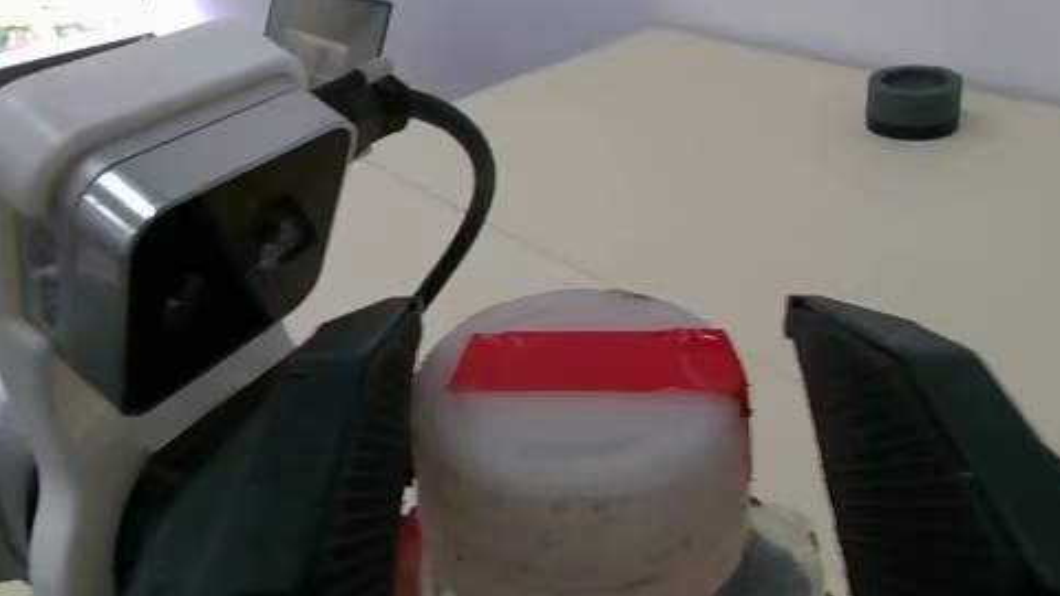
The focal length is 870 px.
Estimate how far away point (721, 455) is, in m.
0.091
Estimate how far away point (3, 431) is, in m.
0.160
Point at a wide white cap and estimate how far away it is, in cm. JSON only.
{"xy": [584, 517], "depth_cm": 8.9}
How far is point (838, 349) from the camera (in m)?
0.089
